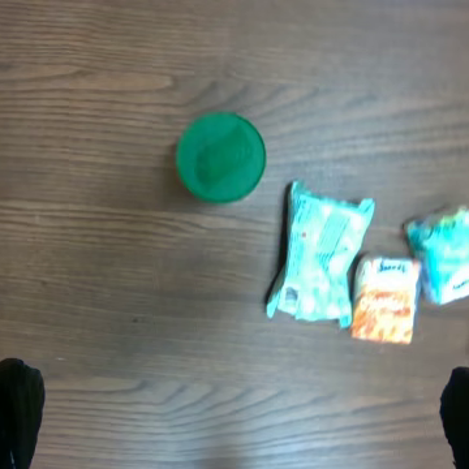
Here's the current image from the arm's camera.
<question>Horizontally speaking, is the teal pouch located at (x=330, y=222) between the green cap located at (x=219, y=145) and the left edge of the image?</question>
<answer>No</answer>
<question>After rotating the image 360 degrees, does the green cap located at (x=219, y=145) appear to the left of the teal pouch?</question>
<answer>Yes</answer>
